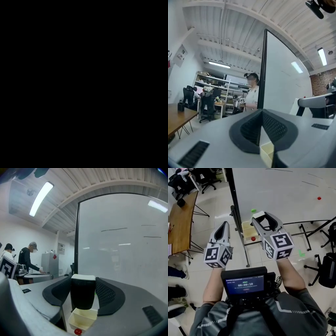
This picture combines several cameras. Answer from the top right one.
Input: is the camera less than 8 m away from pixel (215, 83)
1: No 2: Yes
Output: 2
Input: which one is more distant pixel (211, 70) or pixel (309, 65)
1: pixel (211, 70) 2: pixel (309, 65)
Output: 1
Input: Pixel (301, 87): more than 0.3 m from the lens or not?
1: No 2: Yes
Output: 2
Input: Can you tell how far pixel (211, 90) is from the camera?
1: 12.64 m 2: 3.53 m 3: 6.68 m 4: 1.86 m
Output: 4
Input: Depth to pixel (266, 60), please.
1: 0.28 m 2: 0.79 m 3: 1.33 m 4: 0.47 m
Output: 1
